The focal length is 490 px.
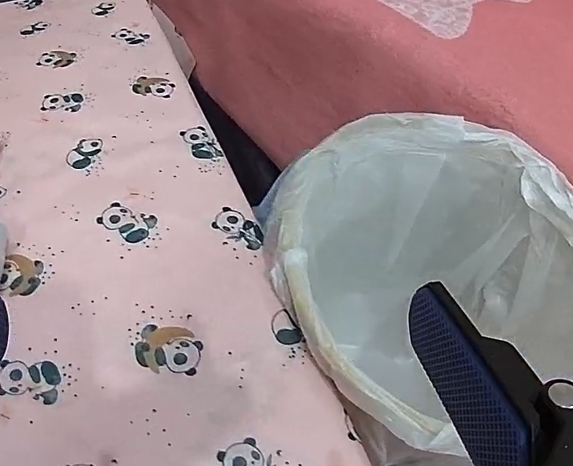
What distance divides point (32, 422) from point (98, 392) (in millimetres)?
38

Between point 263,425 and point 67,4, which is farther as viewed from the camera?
point 67,4

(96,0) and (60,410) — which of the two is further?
(96,0)

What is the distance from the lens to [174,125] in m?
0.36

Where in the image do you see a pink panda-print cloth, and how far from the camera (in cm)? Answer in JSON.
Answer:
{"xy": [127, 258], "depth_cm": 28.2}

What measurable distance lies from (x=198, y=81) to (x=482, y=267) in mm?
466

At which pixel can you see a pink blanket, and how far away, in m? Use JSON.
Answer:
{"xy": [448, 17], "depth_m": 0.451}

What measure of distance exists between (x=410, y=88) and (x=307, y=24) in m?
0.13

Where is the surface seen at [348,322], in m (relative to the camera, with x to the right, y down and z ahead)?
(0.065, 0.093, 0.511)

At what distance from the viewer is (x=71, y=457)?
20.8cm

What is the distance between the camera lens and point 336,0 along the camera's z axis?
1.475 feet

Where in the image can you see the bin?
(457,282)

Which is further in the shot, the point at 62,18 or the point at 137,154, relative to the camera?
the point at 62,18

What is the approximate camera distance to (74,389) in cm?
23.0

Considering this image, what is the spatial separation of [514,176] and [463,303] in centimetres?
14.2

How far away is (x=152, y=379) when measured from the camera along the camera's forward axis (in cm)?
24.1

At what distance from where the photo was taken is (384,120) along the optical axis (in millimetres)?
361

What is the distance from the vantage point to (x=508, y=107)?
38.0cm

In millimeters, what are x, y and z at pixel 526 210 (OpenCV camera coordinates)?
(193, -12, 365)

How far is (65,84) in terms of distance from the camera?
0.37 m
